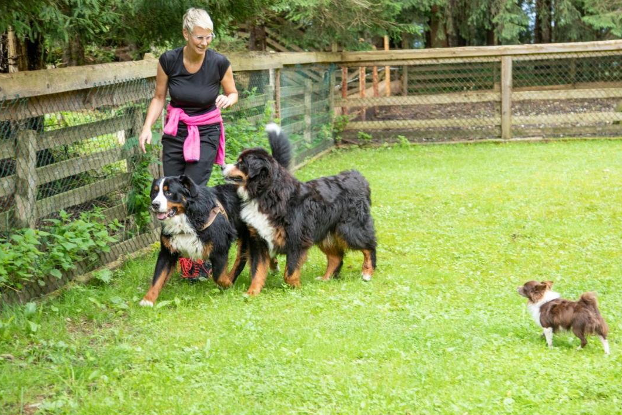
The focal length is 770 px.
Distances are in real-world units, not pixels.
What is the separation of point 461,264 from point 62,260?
346 centimetres

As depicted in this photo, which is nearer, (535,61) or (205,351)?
(205,351)

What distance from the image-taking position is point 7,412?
3.83 meters

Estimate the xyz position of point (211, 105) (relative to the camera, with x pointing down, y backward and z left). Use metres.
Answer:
(-0.85, -6.43, 0.82)

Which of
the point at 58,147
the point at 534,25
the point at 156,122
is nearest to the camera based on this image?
the point at 58,147

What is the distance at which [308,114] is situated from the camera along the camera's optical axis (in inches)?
540

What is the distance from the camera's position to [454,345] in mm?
4878

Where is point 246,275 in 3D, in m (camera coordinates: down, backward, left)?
(0.60, -6.77, 0.57)

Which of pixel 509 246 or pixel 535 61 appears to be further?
pixel 535 61

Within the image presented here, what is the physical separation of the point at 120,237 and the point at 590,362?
4257mm

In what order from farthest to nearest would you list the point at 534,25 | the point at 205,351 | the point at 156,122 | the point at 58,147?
the point at 534,25 → the point at 156,122 → the point at 58,147 → the point at 205,351

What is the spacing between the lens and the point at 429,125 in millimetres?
16414

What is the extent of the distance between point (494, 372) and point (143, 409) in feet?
6.51

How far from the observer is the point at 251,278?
20.3 feet

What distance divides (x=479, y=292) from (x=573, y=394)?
2.05 meters

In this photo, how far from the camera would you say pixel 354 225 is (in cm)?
653

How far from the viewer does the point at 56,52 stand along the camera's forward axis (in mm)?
11663

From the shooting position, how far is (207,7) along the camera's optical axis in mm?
8083

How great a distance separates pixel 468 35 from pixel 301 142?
11.4 meters

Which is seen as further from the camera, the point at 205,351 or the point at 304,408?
the point at 205,351

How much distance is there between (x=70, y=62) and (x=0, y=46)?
1629 mm

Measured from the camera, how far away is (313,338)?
5.00 meters

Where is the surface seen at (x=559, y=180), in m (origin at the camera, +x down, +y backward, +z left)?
(-0.39, -11.09, -3.61)
